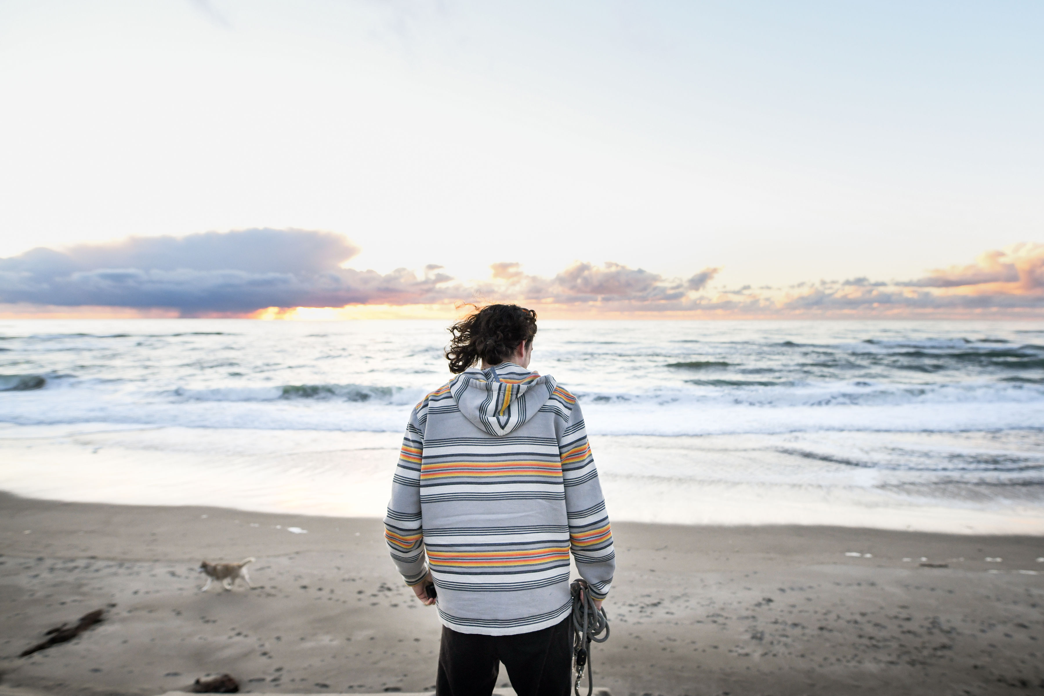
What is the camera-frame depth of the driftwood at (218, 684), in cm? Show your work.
Edges: (193, 684), (239, 684)
Real size across the line of sight: about 22.8 cm
Size in pixels = 239 - 193 = 46 px
Focal length: about 530 px
Depth = focal length * real size / size in pixels = 530 * 22.8 / 46 = 262.7 cm
